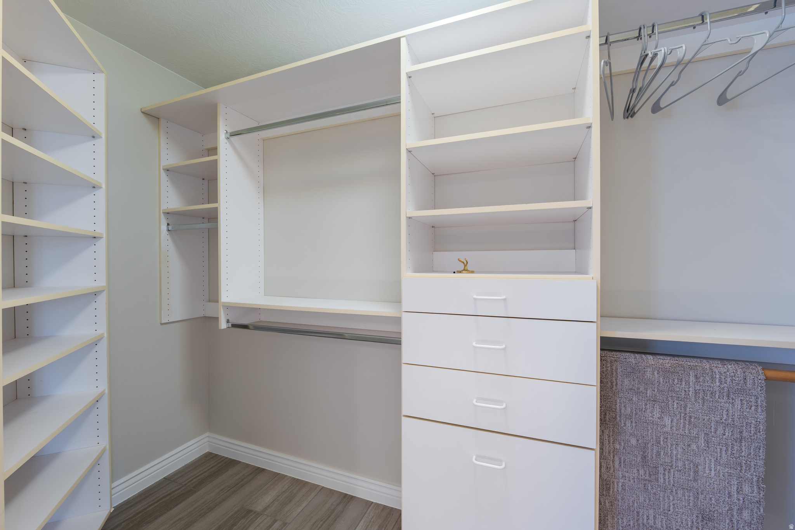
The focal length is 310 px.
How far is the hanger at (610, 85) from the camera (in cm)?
106.9
